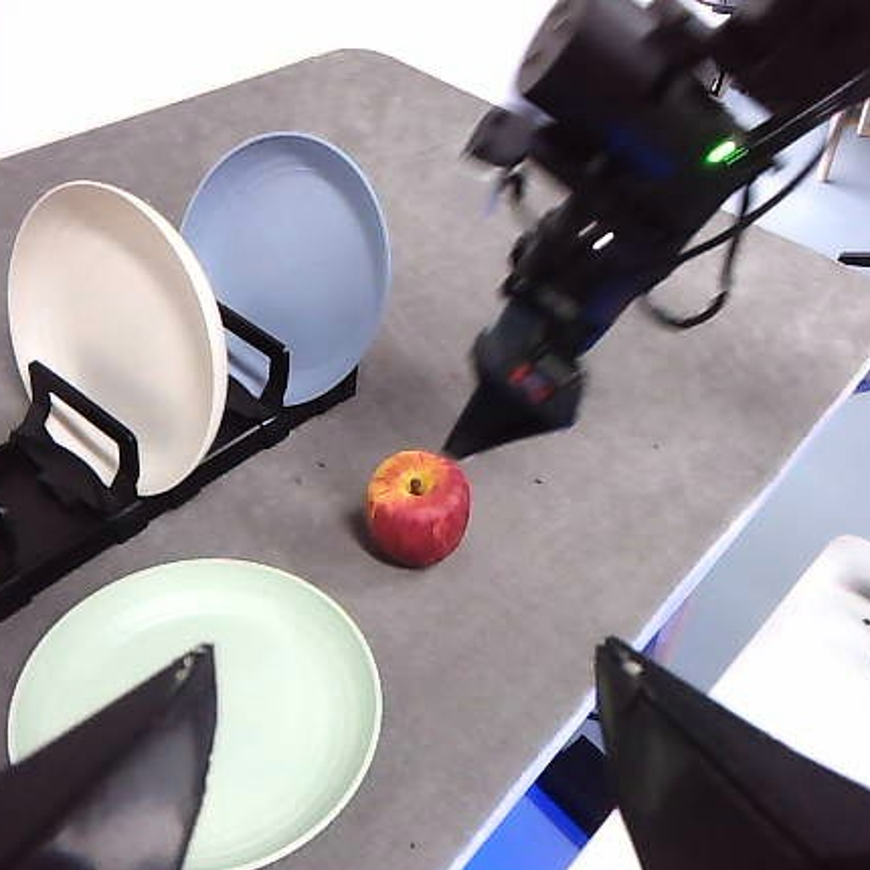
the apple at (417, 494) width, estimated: 7 cm
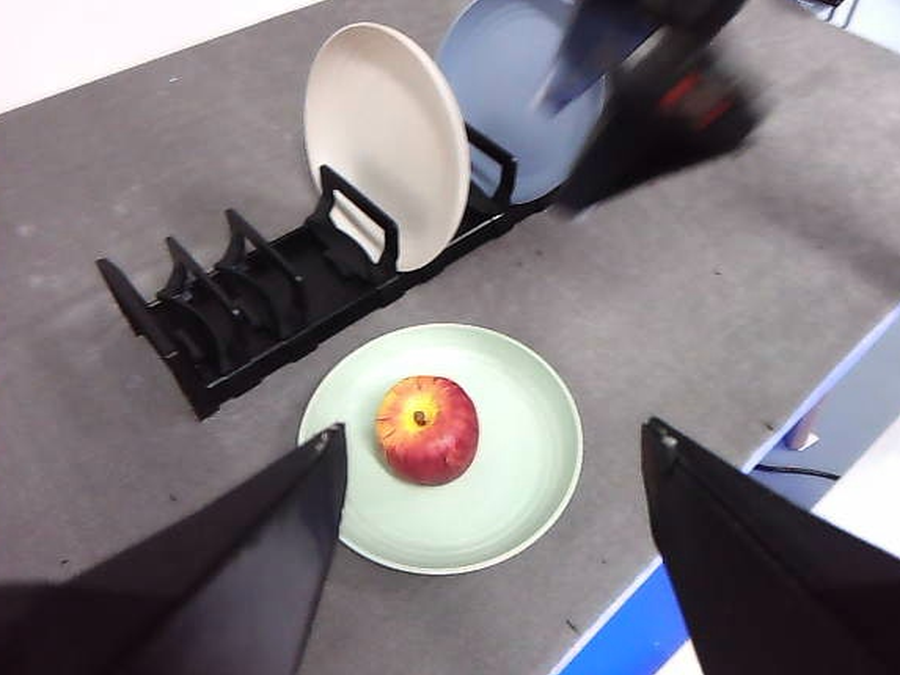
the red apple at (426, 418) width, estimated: 7 cm
